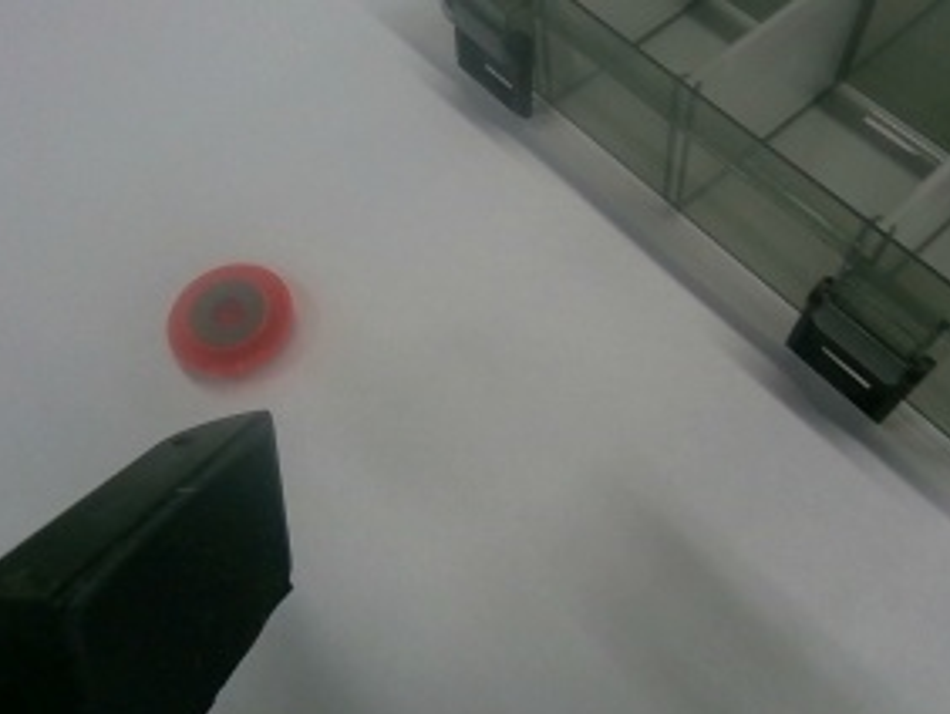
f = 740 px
Prompt: width of the small red disc?
Response: 2.9 cm

Prompt: Depth of the small red disc from the viewer?
Response: 17.0 cm

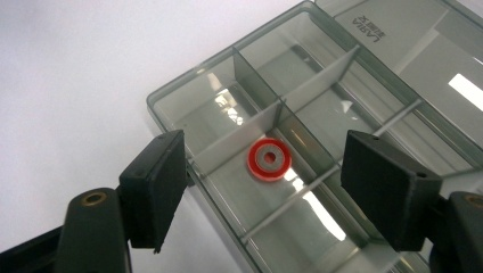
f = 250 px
Prompt: width of the small red wheel?
Response: 2.9 cm

Prompt: Depth of the small red wheel from the viewer?
Response: 16.7 cm

